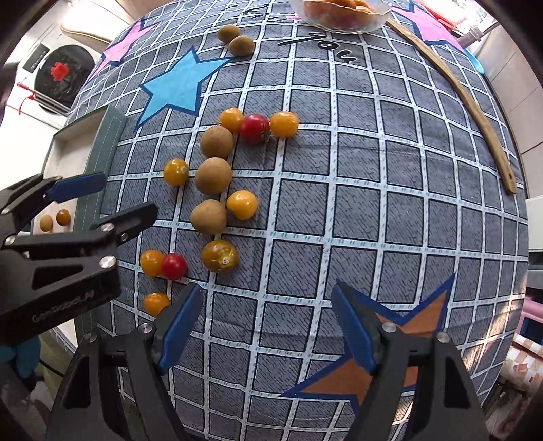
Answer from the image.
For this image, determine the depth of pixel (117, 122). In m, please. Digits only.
0.171
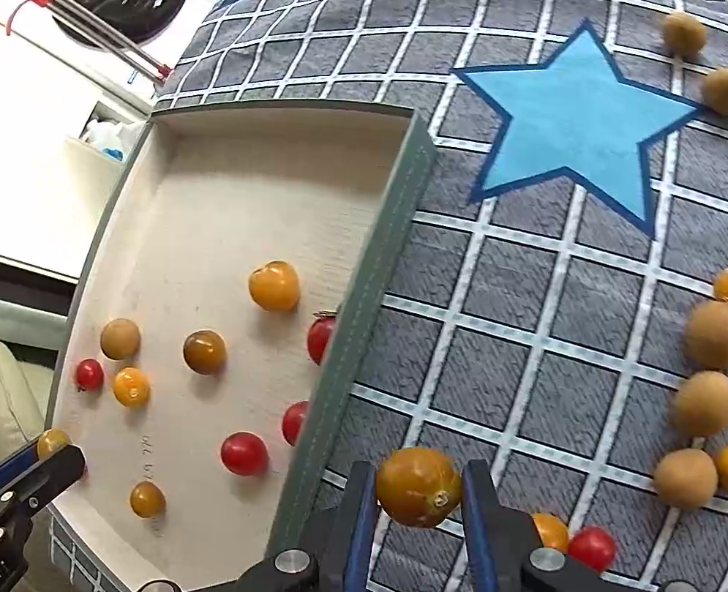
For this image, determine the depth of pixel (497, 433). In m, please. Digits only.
0.174
